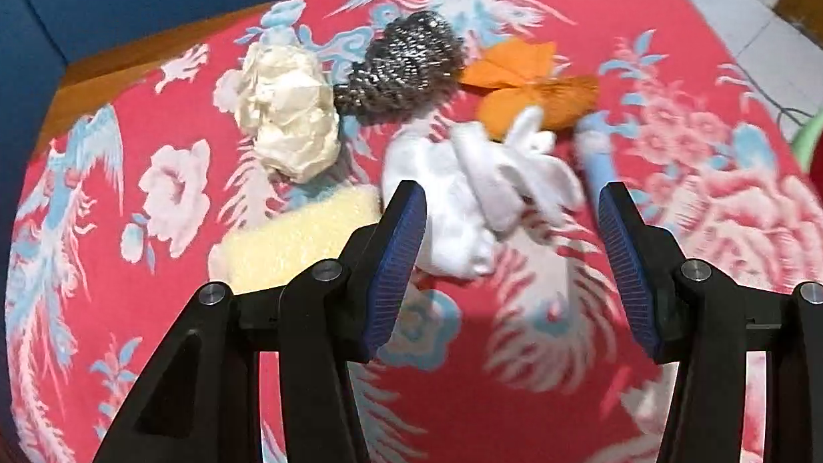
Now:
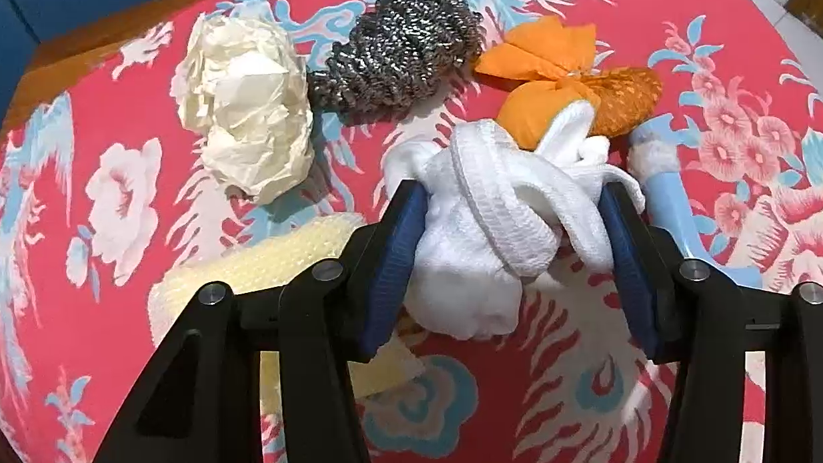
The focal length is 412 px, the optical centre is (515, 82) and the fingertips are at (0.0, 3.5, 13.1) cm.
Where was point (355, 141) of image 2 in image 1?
[370, 136]
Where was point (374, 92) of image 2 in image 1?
[384, 99]
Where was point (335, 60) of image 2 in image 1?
[355, 76]
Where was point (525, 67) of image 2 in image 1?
[496, 78]
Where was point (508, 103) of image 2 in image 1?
[482, 106]
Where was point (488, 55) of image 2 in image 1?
[470, 69]
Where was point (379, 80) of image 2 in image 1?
[388, 90]
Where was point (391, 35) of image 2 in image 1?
[396, 57]
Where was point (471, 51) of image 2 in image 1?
[456, 66]
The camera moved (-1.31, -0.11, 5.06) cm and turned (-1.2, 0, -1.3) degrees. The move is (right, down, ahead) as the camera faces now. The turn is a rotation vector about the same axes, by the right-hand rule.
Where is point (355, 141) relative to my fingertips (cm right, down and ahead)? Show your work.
In image 1: (370, 136)
Lens distortion: small
With the camera's turn undone = (370, 136) rotated by (1.2, 0, 1.3) degrees = (369, 124)
Disparity in y = 124 - 141 = -17 px
Pixels from centre = 124 - 82 = 42 px
Depth = (focal length · move down - pixels from centre · move ahead) / disparity = (412 · (-0.11) - 42 · 5.06) / (-17) = (-45.32 - 212.52) / (-17) = -257.84 / (-17) = 15.2 cm
Right of the camera ≈ -6.3 cm
Down from the camera ≈ 2.3 cm
Offset = (right, down, depth) - fingertips = (-6.3, 2.3, 15.2) - (0.0, 3.5, 13.1) = (-6.3, -1.2, 2.1) cm
Between the fingers? no
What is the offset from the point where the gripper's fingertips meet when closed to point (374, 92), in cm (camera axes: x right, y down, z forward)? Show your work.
In image 1: (384, 99)
Lens distortion: too large to triangulate
Depth ≈ 13.9 cm
Right of the camera ≈ -5.0 cm
Down from the camera ≈ 0.4 cm
Offset = (right, down, depth) - fingertips = (-5.0, 0.4, 13.9) - (0.0, 3.5, 13.1) = (-5.0, -3.1, 0.8) cm
Between the fingers? no
